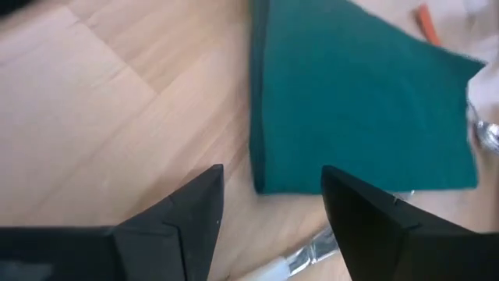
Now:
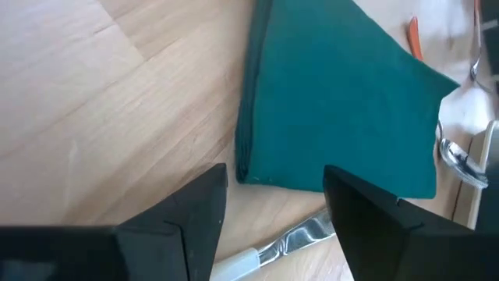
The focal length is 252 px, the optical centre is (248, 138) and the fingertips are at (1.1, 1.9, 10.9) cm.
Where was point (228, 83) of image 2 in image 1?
[234, 104]
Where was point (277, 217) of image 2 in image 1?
[301, 224]
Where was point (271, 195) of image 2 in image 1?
[293, 203]
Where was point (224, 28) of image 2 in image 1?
[223, 55]
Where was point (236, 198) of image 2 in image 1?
[260, 209]
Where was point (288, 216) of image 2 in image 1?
[313, 223]
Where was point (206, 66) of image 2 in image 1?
[212, 91]
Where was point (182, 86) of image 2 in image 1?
[193, 112]
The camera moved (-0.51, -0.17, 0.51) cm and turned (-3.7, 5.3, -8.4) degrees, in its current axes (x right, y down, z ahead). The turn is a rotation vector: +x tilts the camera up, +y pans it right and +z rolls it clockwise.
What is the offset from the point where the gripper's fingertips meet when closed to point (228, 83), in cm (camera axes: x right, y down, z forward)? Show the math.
Match in image 1: (234, 104)
Lens distortion: small
Without the rotation = (234, 104) rotated by (3.7, -5.3, 8.4) degrees = (217, 83)
Parallax in x = 217 - 228 = -11 px
Pixels from centre = 217 - 248 = -31 px
Depth = (focal length * move right - pixels from centre * move ahead) / parallax = (252 * (-0.51) - (-31) * 0.51) / (-11) = (-128.52 - (-15.81)) / (-11) = -112.71 / (-11) = 10.2 cm
Right of the camera = (x - centre x) * depth / focal length = (228 - 248) * 10.2 / 252 = -0.8 cm
Down from the camera = (y - centre y) * depth / focal length = (83 - 138) * 10.2 / 252 = -2.2 cm
Offset = (right, down, depth) - fingertips = (-0.8, -2.2, 10.2) - (1.1, 1.9, 10.9) = (-1.9, -4.1, -0.7) cm
Would the fingertips close on that exact spot? no
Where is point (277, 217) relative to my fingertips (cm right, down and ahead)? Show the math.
Match in image 1: (301, 224)
Lens distortion: small
Without the rotation = (301, 224) rotated by (3.7, -5.3, 8.4) degrees = (265, 210)
Parallax in x = 265 - 277 = -12 px
Pixels from centre = 265 - 248 = 17 px
Depth = (focal length * move right - pixels from centre * move ahead) / parallax = (252 * (-0.51) - 17 * 0.51) / (-12) = (-128.52 - 8.67) / (-12) = -137.19 / (-12) = 11.4 cm
Right of the camera = (x - centre x) * depth / focal length = (277 - 248) * 11.4 / 252 = 1.3 cm
Down from the camera = (y - centre y) * depth / focal length = (217 - 138) * 11.4 / 252 = 3.6 cm
Offset = (right, down, depth) - fingertips = (1.3, 3.6, 11.4) - (1.1, 1.9, 10.9) = (0.2, 1.7, 0.5) cm
Would the fingertips close on that exact spot? no
